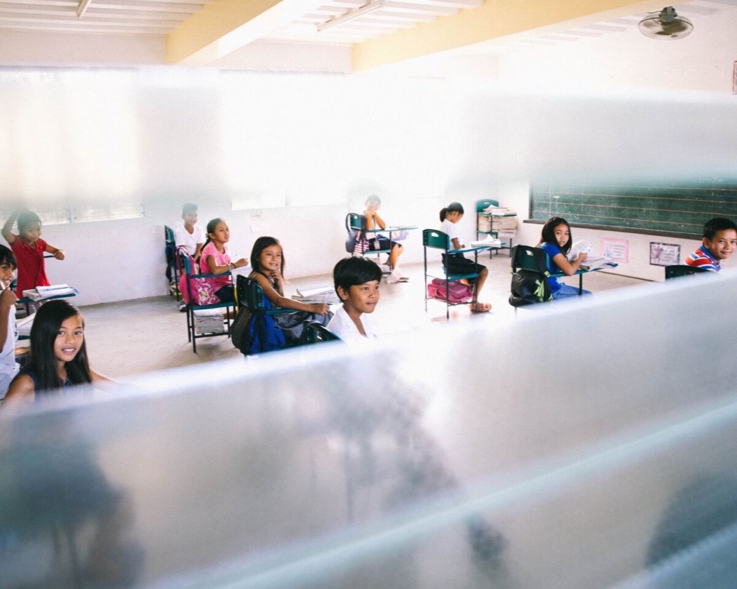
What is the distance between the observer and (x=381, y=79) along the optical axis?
0.41m

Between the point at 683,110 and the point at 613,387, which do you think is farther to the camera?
the point at 683,110

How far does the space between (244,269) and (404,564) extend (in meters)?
4.95

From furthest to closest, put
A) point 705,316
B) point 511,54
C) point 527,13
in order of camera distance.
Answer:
1. point 527,13
2. point 511,54
3. point 705,316

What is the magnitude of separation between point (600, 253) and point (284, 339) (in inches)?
210

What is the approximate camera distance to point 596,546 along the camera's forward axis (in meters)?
0.32

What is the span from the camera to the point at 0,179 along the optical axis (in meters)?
0.26

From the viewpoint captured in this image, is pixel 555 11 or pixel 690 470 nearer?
pixel 690 470

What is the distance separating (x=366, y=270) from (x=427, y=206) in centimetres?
187

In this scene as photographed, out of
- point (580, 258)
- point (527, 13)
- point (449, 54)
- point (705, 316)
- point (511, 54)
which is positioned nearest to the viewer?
point (705, 316)

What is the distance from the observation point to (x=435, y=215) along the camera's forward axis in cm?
44

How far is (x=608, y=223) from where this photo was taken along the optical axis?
7.29 meters

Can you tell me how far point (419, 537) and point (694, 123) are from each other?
0.42 m

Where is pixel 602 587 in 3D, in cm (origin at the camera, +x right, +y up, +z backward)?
(11, -14, -31)

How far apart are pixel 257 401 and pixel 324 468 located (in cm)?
4

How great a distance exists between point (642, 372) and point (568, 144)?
18 centimetres

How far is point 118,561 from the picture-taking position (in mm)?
242

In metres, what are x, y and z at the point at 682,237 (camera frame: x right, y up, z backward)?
(3.28, 0.59, -6.59)

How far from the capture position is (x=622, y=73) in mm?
774

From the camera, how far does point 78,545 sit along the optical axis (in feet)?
0.79

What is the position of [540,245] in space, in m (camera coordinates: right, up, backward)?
(1.17, 0.33, -4.28)

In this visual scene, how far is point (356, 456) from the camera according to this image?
300 mm

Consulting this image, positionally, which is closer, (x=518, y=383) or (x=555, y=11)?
(x=518, y=383)
